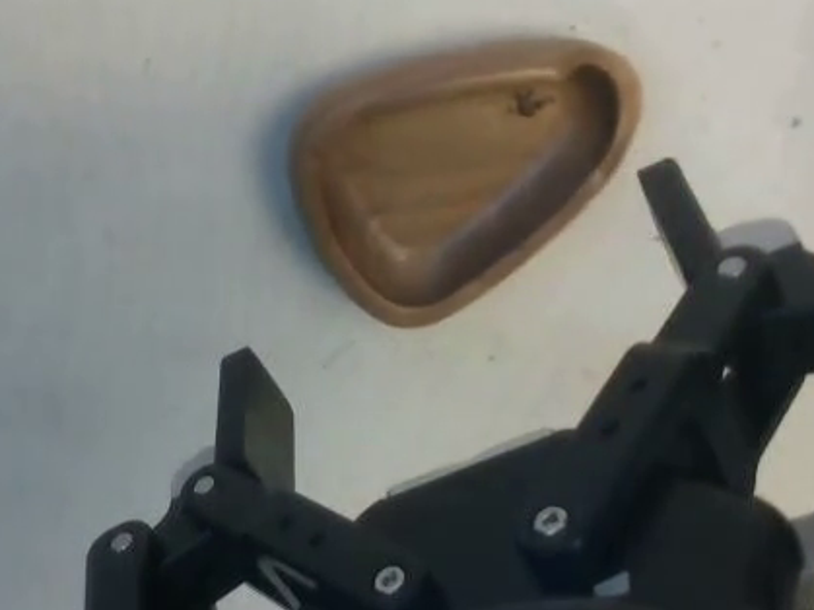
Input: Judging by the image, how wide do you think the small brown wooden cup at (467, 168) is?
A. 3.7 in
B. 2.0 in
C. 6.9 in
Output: A.
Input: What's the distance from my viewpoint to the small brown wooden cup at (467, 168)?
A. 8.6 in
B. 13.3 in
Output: B.
